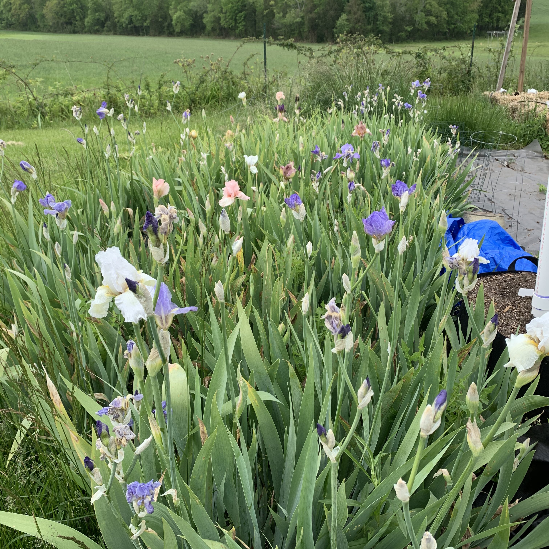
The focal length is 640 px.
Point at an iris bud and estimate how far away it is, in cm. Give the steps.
Position in the image: (472, 399)
Endpoints: (473, 382), (473, 415)
Span in the image = 415 − 382 = 33 px
Real span ≈ 6.1 cm
Distance from the camera = focal length × real span ÷ span in the image = 640 × 6.1 ÷ 33 = 118.3 cm
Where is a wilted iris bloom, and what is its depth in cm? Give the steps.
Position in the image: (167, 307)
Endpoints: (155, 286), (173, 320)
Span in the image = √((173 − 155)² + (320 − 286)²) = 38 px
Real span ≈ 7.0 cm
Distance from the camera = focal length × real span ÷ span in the image = 640 × 7.0 ÷ 38 = 117.9 cm
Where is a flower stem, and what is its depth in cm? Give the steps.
Position in the image: (228, 363)
Endpoints: (221, 302), (235, 432)
Span in the image = √((235 − 221)² + (432 − 302)²) = 131 px
Real span ≈ 31.1 cm
Distance from the camera = focal length × real span ÷ span in the image = 640 × 31.1 ÷ 131 = 151.9 cm
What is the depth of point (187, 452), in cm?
158.5
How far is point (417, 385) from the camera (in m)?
1.801
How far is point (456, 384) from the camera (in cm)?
177.4
